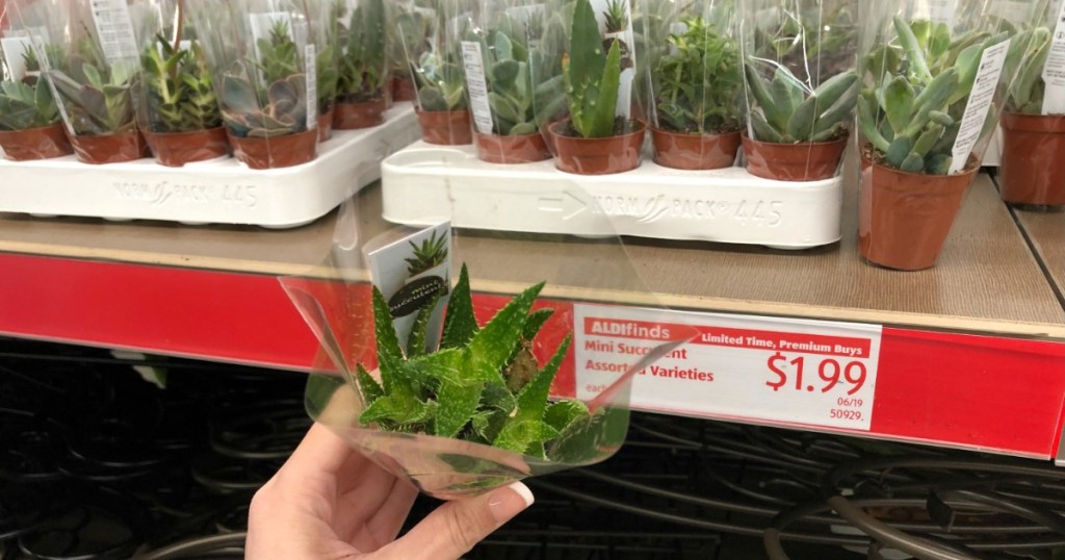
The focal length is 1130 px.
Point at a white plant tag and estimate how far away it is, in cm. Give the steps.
Pixel: (979, 103)
Opposite edges: (953, 173), (1007, 40)
Apparent span = √((1007 − 953)² + (173 − 40)²) = 144 px
Actual span ≈ 7.1 cm
Depth = focal length × actual span ÷ apparent span = 1130 × 7.1 ÷ 144 = 55.7 cm
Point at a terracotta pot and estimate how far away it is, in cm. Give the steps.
Pixel: (907, 214)
Opposite edges: (860, 249), (975, 164)
Apparent span = √((975 − 860)² + (249 − 164)²) = 143 px
Actual span ≈ 7.5 cm
Depth = focal length × actual span ÷ apparent span = 1130 × 7.5 ÷ 143 = 59.3 cm
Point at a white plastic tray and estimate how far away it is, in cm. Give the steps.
Pixel: (608, 197)
Opposite edges: (382, 183), (838, 215)
Apparent span = √((838 − 382)² + (215 − 183)²) = 457 px
Actual span ≈ 26.7 cm
Depth = focal length × actual span ÷ apparent span = 1130 × 26.7 ÷ 457 = 66.0 cm
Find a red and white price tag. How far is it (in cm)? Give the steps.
Pixel: (734, 364)
Opposite edges: (576, 348), (875, 380)
Apparent span = √((875 − 576)² + (380 − 348)²) = 301 px
Actual span ≈ 15.0 cm
Depth = focal length × actual span ÷ apparent span = 1130 × 15.0 ÷ 301 = 56.3 cm
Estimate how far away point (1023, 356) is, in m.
0.528
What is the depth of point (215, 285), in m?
0.667
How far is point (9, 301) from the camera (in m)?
0.720
